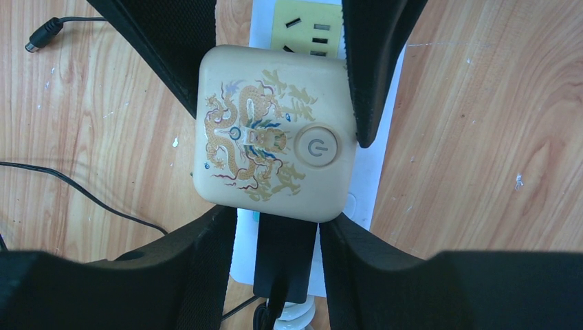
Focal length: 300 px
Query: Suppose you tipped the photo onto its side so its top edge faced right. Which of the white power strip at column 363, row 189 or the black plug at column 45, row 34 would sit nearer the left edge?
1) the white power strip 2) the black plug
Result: 1)
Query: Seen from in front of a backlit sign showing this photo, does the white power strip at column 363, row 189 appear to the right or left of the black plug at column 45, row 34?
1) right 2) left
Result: 1)
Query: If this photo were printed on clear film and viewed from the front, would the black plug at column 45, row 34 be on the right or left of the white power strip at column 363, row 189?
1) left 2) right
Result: 1)
